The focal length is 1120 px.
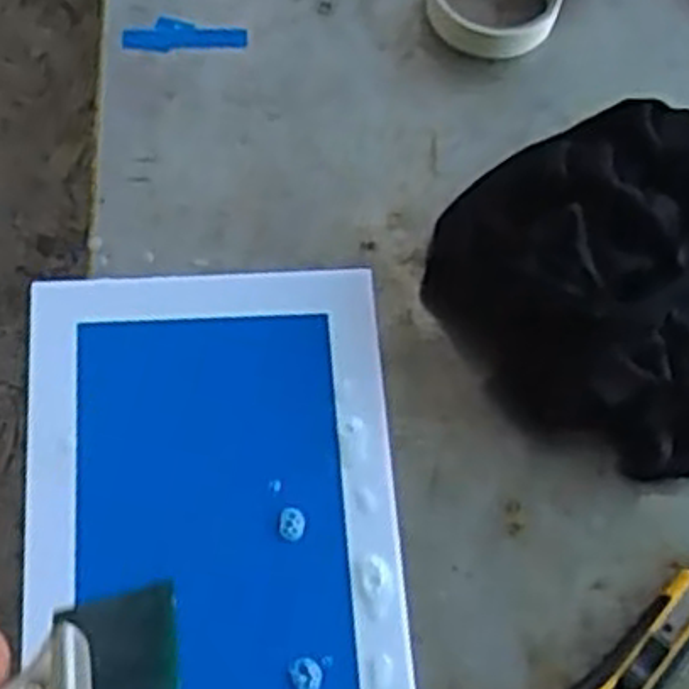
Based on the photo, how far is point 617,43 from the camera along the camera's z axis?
75.8 centimetres

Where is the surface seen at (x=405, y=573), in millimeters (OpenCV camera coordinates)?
(32, 123, 600)

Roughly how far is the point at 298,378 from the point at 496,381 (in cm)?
11.3

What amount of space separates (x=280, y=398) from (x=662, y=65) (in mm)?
339

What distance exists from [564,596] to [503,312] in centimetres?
15.8

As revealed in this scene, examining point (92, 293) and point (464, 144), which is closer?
point (92, 293)

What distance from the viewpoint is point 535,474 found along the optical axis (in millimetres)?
630

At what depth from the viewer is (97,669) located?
0.426 meters

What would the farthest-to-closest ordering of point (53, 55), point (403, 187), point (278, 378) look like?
point (53, 55)
point (403, 187)
point (278, 378)

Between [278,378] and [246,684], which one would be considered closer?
[246,684]

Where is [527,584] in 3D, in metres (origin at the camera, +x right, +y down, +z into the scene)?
(0.097, 0.128, 0.602)

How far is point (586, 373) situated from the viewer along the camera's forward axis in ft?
2.032

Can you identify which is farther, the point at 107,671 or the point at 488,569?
the point at 488,569

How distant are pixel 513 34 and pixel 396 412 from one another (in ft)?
0.865

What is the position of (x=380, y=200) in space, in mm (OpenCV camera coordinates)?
(21, -88, 695)

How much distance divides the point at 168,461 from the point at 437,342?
17.2cm

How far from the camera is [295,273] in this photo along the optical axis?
66.2 centimetres

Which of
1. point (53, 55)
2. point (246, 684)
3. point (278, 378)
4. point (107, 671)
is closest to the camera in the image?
point (107, 671)

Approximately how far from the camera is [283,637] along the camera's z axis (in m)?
0.576

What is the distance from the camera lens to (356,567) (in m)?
0.594

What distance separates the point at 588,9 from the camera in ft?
2.539

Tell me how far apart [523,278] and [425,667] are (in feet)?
0.706

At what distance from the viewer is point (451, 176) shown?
71.4 cm
